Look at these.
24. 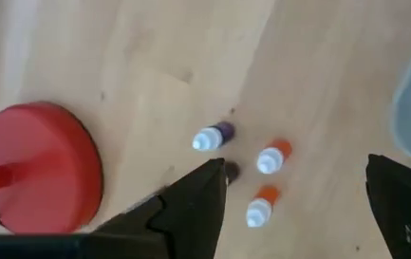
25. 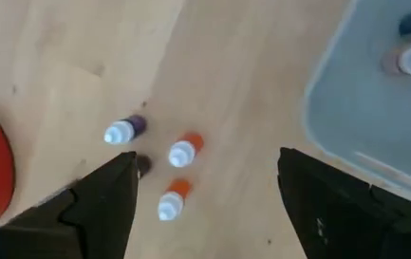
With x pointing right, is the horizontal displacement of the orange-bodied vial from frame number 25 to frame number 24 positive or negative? positive
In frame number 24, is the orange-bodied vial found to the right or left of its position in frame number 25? right
